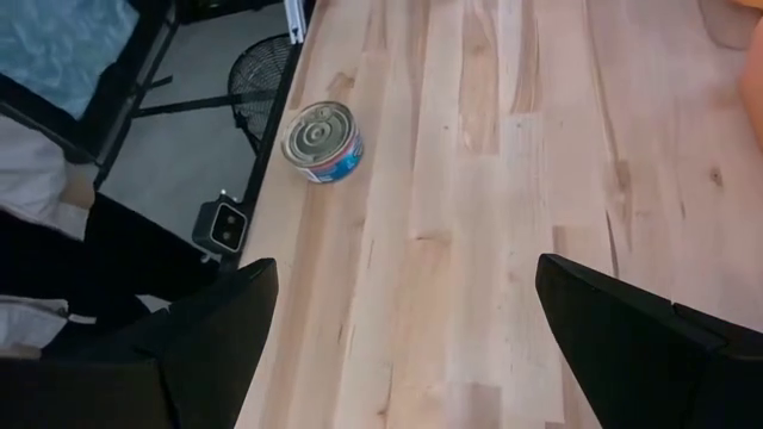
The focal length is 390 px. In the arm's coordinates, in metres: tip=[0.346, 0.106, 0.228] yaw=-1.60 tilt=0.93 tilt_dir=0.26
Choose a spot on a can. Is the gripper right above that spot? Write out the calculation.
Can: at (322, 144)
Going straight down, the gripper lands at: (498, 375)
Offset right in the picture ~ -0.145 m
Offset up in the picture ~ 0.227 m
Picture right, in the arm's axes = (cos(yaw), sin(yaw)) = (cos(-1.60), sin(-1.60)) = (-0.029, -1.000)
Picture up, in the arm's axes = (-sin(yaw), cos(yaw)) = (1.000, -0.029)
Move = offset right * picture right + offset up * picture up = -0.145 * (-0.029, -1.000) + 0.227 * (1.000, -0.029) = (0.231, 0.138) m
New position = tip + move = (0.346, 0.106) + (0.231, 0.138) = (0.577, 0.244) m
Length of the move = sqrt(0.231**2 + 0.138**2) = 0.269 m
Lined up (within 0.02 m)? 0.269 >= 0.02, so no
